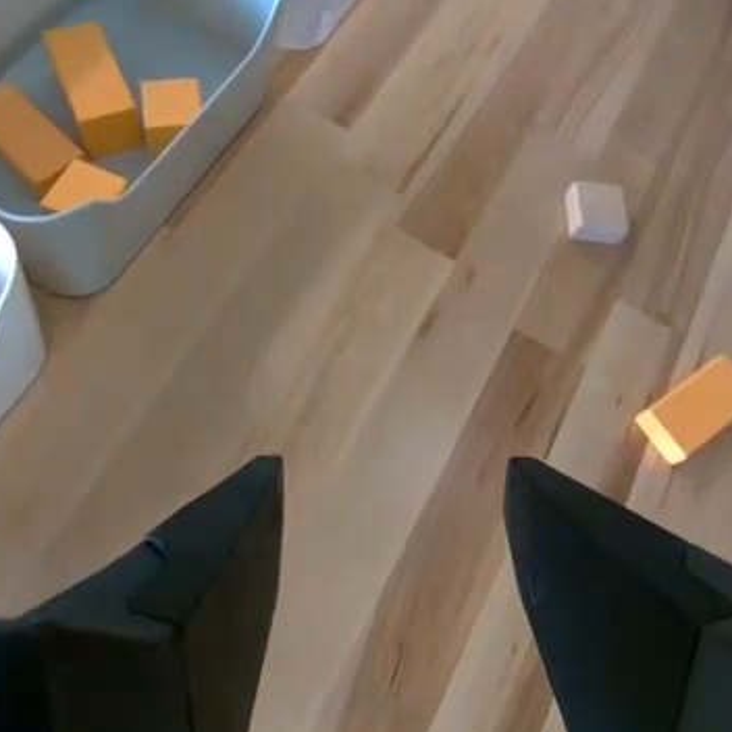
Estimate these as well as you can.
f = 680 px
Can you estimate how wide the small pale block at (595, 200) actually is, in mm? ~34 millimetres
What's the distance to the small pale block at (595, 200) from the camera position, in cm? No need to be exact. ~38 centimetres
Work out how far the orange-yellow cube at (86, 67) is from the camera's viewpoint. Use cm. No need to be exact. ~34 centimetres
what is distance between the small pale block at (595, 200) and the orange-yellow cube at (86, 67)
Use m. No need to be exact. ~0.28 metres
